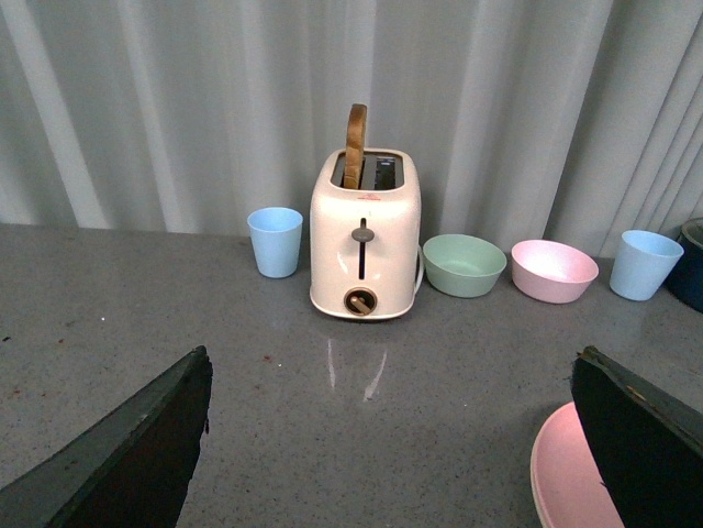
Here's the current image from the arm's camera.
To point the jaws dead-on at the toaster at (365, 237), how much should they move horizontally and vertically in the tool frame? right: 0.6 centimetres, down: 12.8 centimetres
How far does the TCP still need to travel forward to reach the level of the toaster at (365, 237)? around 33.3 centimetres
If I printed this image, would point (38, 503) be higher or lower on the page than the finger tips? lower
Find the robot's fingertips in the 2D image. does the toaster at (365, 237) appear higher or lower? higher
